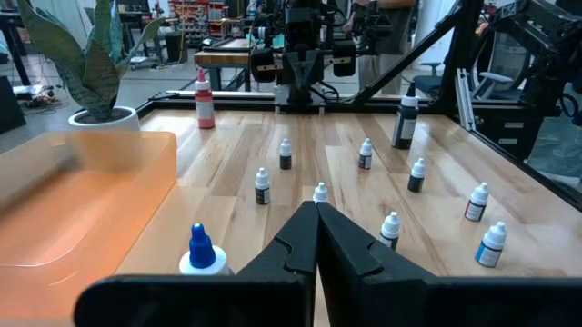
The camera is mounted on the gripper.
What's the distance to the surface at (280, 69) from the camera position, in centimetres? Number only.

53.4

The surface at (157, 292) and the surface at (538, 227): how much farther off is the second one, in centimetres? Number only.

28.2

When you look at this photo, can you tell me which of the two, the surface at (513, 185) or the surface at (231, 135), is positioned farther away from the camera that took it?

surface at (231, 135)

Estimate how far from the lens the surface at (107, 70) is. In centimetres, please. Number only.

42.2

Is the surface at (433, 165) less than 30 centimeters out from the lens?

No

